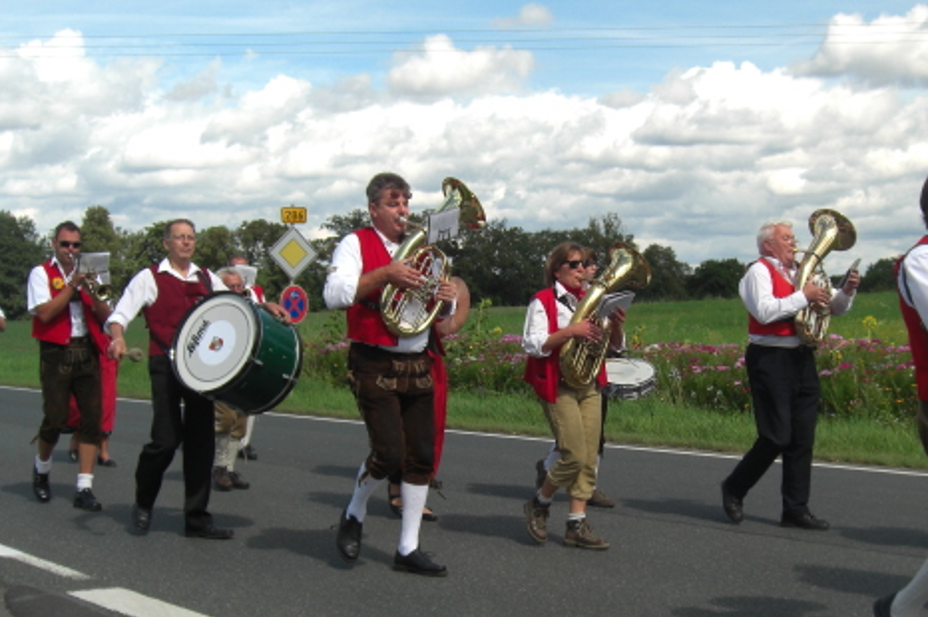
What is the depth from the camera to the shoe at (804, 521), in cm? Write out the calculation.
Edge pixels: (780, 519), (830, 525)
True size across the view ~ 28.8 cm
Size in pixels = sqrt((830 - 780)**2 + (525 - 519)**2) = 50 px
Focal length ~ 1400 px
Depth = focal length * true size / size in pixels = 1400 * 28.8 / 50 = 806.4 cm
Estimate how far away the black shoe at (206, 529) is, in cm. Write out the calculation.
Edge pixels: (184, 526), (232, 531)
True size across the view ~ 26.6 cm
Size in pixels = sqrt((232 - 184)**2 + (531 - 526)**2) = 48 px
Depth = focal length * true size / size in pixels = 1400 * 26.6 / 48 = 775.8 cm
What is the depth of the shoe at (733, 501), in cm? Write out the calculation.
Edge pixels: (722, 484), (737, 524)
True size across the view ~ 25.2 cm
Size in pixels = sqrt((737 - 722)**2 + (524 - 484)**2) = 43 px
Depth = focal length * true size / size in pixels = 1400 * 25.2 / 43 = 820.5 cm
